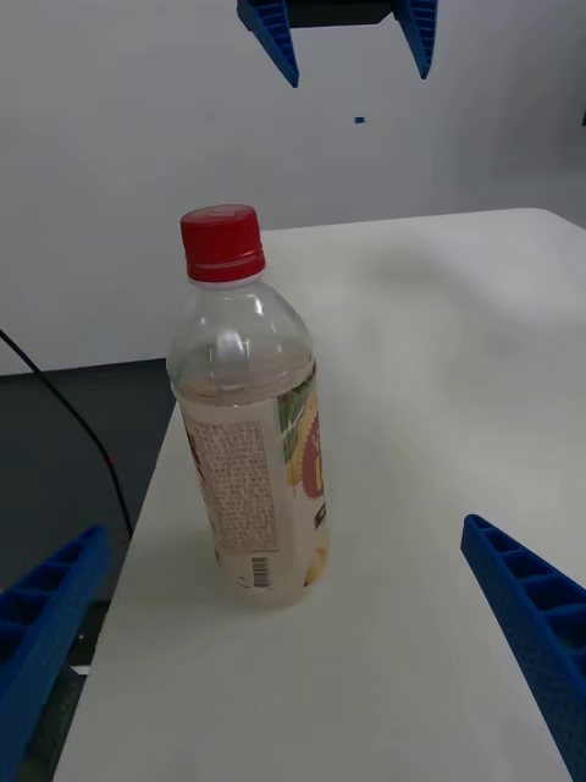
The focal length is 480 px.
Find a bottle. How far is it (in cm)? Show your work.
Pixel: (250, 416)
Edge pixels: (182, 416), (317, 395)
Size in pixels = sqrt((317 - 182)^2 + (416 - 395)^2) = 137 px
Actual size ≈ 6.2 cm
Depth = focal length * actual size / size in pixels = 480 * 6.2 / 137 = 21.7 cm
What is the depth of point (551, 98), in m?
1.583
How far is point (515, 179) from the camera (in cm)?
172.8
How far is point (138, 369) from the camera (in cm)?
207.4
